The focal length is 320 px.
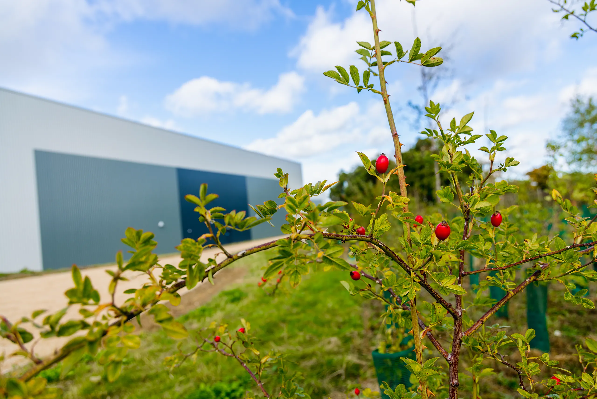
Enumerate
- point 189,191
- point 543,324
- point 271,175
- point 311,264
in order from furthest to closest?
point 271,175
point 189,191
point 543,324
point 311,264

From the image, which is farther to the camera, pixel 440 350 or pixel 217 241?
pixel 440 350

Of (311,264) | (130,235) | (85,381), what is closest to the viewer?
(130,235)

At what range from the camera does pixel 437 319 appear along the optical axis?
835 millimetres

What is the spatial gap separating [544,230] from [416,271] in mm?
4071

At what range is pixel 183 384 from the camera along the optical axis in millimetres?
2650

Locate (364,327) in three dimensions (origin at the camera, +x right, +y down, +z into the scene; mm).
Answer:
(714, 1382, 3479)

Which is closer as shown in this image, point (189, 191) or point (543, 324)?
point (543, 324)

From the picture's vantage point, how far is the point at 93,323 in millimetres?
485

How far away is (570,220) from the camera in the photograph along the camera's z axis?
0.90 m

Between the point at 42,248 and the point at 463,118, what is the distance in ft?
50.9

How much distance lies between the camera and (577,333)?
272 centimetres

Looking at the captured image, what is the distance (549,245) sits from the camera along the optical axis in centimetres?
89

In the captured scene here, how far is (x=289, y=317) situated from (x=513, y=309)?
2457mm

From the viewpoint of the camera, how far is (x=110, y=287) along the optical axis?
470 millimetres

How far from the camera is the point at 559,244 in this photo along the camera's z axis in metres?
0.85

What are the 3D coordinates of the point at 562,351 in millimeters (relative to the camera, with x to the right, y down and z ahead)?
(2030, 1167, 2473)

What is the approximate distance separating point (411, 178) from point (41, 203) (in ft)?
48.9

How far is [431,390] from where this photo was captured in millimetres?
1062

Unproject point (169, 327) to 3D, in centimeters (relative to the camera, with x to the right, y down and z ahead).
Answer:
(-20, 20, 51)

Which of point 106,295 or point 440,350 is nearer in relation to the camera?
point 440,350

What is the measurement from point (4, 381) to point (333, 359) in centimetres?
272

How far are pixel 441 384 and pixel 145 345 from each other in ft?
11.4
